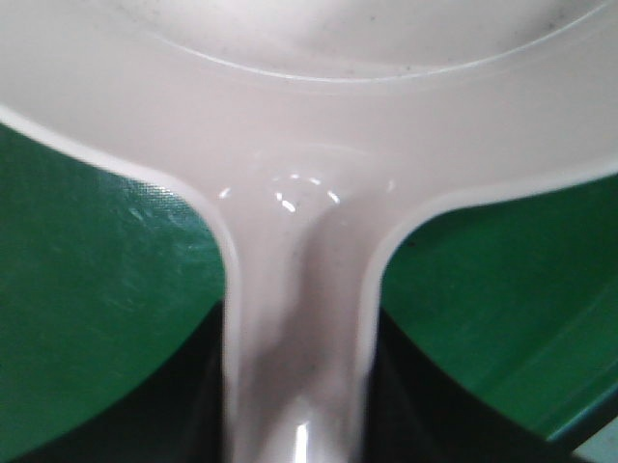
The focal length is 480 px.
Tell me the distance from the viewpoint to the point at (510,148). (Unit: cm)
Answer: 11.3 cm
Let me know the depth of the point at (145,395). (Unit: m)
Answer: 0.075 m
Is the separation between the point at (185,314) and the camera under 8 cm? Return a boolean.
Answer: False
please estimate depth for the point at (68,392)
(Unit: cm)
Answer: 21.9 cm
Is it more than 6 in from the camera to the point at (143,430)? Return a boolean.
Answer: False
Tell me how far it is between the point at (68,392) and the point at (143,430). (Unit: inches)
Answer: 7.2 in
